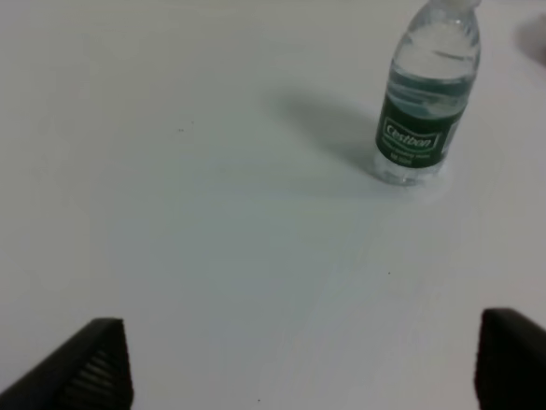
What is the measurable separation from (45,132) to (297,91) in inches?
9.23

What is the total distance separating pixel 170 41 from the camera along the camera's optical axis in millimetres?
596

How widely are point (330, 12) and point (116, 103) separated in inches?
10.25

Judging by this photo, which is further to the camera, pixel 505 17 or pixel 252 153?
pixel 505 17

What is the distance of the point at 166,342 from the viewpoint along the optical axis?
382 mm

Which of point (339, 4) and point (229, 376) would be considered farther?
point (339, 4)

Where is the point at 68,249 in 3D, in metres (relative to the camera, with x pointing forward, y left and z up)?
(0.429, 0.154, -0.034)

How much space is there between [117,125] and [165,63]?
0.10 metres

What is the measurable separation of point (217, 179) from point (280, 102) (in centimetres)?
11.3

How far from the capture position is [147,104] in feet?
1.75

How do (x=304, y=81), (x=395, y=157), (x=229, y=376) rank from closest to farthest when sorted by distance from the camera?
(x=229, y=376) < (x=395, y=157) < (x=304, y=81)

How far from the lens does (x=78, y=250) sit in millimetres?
428

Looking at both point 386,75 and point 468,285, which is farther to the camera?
point 386,75

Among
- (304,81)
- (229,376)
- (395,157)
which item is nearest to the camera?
(229,376)

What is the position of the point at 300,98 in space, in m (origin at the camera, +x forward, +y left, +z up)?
(0.543, -0.026, 0.102)

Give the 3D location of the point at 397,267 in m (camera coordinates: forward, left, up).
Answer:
(0.422, -0.092, -0.046)

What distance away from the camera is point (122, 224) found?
44.5cm

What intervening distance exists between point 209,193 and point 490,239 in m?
0.22

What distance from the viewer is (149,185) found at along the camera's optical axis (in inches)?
18.53

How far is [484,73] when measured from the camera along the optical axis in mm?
569

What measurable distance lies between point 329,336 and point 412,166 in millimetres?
156

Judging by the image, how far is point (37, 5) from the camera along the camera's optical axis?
0.63 metres

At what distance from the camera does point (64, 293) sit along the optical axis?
1.328ft
